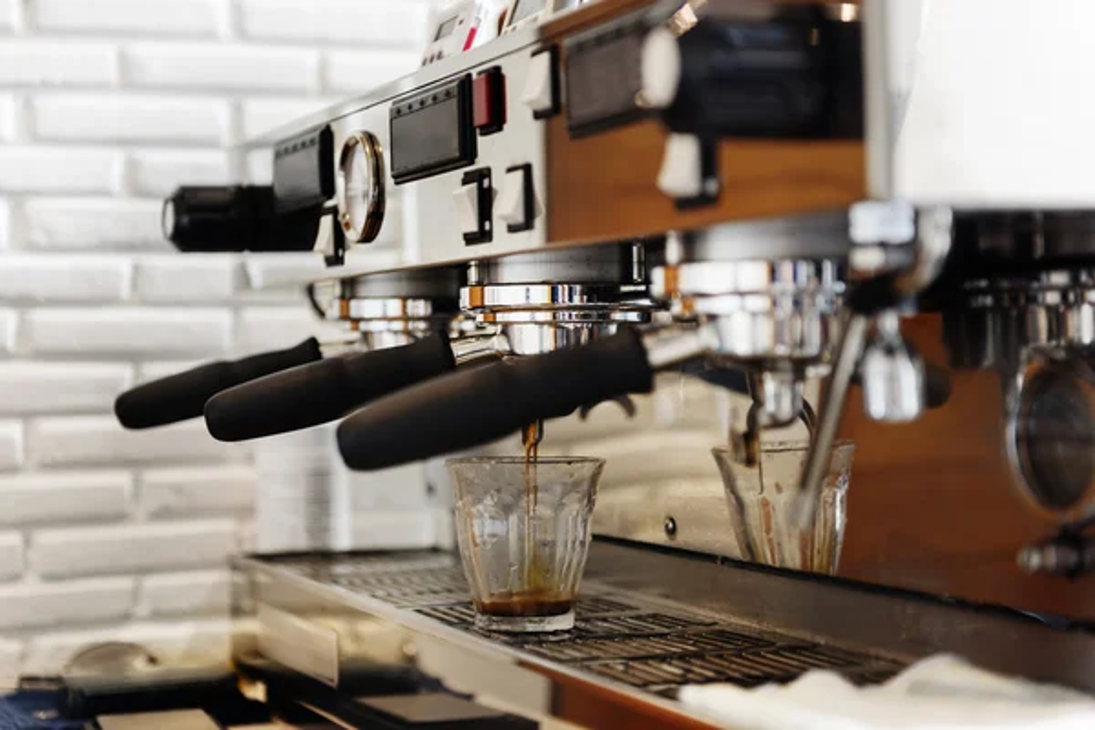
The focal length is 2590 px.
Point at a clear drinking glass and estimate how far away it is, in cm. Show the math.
Location: (524, 537)
Opposite edges: (522, 630), (524, 458)
Size in pixels = √((524 - 522)² + (630 - 458)²) = 172 px
Real size ≈ 7.4 cm
Depth = focal length × real size / size in pixels = 2590 × 7.4 / 172 = 111.4 cm
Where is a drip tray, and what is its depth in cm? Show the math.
Location: (597, 630)
Opposite edges: (252, 559), (898, 668)
Size in pixels = √((898 - 252)² + (668 - 559)²) = 655 px
Real size ≈ 27.3 cm
Depth = focal length × real size / size in pixels = 2590 × 27.3 / 655 = 107.9 cm
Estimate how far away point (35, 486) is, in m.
1.48
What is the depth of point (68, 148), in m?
1.49
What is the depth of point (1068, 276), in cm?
89.6
